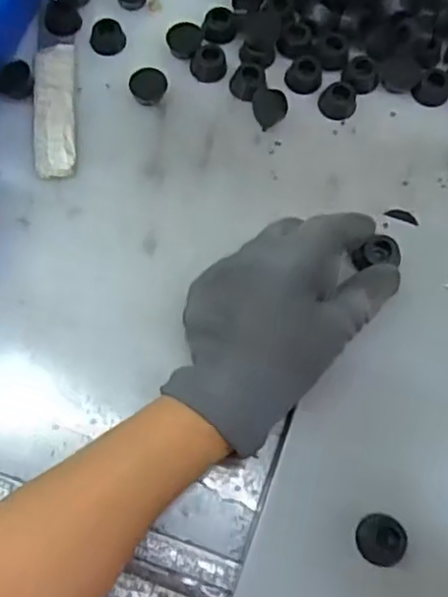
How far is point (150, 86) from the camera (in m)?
0.43
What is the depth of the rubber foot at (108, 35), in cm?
45.4
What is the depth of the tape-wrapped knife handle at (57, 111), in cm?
43.8
